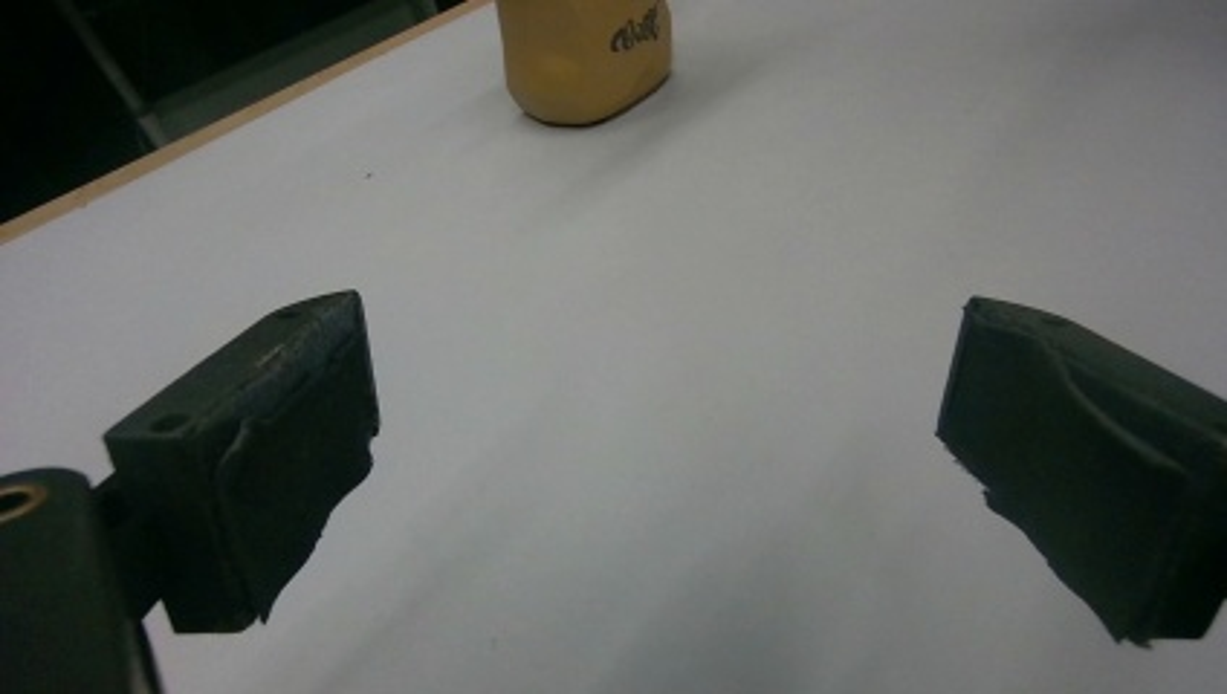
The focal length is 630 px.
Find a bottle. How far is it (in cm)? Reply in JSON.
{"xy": [586, 47], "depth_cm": 26.9}
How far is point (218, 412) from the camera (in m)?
0.066
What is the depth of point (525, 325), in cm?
20.5
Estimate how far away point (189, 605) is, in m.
0.068
